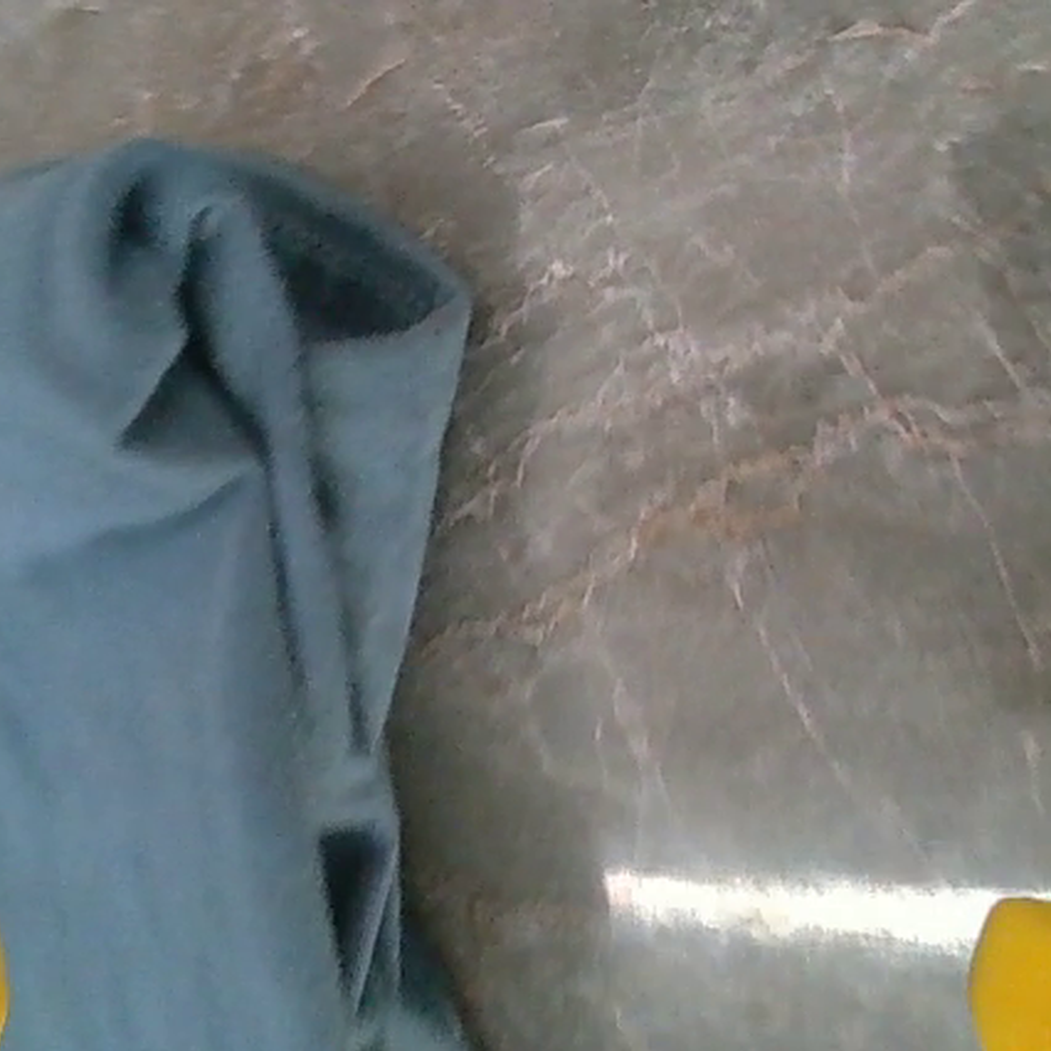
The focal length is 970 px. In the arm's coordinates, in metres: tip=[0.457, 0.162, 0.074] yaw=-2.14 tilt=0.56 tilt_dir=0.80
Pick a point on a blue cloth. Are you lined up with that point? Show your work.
Blue cloth: pixel (60, 462)
Going straight down, the gripper lands at: (676, 731)
Offset right in the picture ≈ -0.068 m
Offset up in the picture ≈ 0.039 m
Picture right, in the arm's axes = (cos(yaw), sin(yaw)) = (cos(-2.14), sin(-2.14)) = (-0.539, -0.842)
Picture up, in the arm's axes = (-sin(yaw), cos(yaw)) = (0.842, -0.539)
Move = offset right × picture right + offset up × picture up = -0.068 × (-0.539, -0.842) + 0.039 × (0.842, -0.539) = (0.069, 0.036) m
New position = tip + move = (0.457, 0.162) + (0.069, 0.036) = (0.526, 0.198) m
Distance to move = √(0.069² + 0.036²) = 0.078 m
Lined up (within 0.02 m)? 0.078 ≥ 0.02, so no
